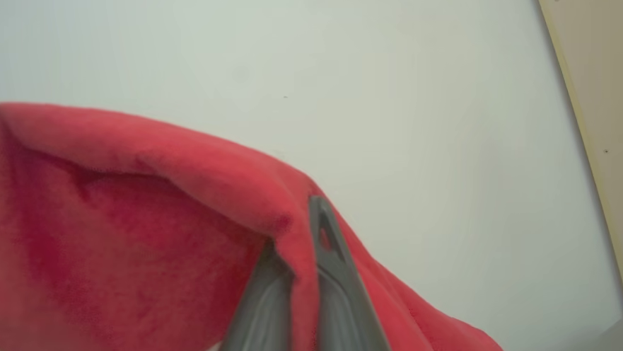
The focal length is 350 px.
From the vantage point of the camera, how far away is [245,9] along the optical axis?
0.55 m

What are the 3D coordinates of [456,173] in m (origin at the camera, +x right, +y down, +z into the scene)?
(0.276, -0.005, 0.651)

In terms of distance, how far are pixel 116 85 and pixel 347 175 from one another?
13.95 inches

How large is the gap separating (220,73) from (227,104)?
4.7 centimetres

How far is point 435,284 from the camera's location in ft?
1.98

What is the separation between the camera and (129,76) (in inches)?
18.56

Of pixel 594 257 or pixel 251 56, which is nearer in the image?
pixel 251 56

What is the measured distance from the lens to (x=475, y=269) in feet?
2.08

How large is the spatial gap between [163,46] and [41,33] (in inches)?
5.81

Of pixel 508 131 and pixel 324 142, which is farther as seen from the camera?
pixel 508 131

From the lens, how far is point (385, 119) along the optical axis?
0.61 m

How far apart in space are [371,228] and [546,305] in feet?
1.47

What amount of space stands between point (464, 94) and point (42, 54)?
68.8 cm

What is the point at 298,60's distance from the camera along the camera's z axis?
0.56 metres

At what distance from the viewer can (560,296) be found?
2.298 ft

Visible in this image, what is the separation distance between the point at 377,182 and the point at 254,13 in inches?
13.08

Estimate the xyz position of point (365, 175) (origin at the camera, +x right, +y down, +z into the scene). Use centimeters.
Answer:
(9.2, -0.1, 58.2)

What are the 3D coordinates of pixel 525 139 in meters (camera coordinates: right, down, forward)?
(0.453, -0.077, 0.723)

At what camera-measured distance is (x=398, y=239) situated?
1.930ft

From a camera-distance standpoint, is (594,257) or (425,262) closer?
(425,262)

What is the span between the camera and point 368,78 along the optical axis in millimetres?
608
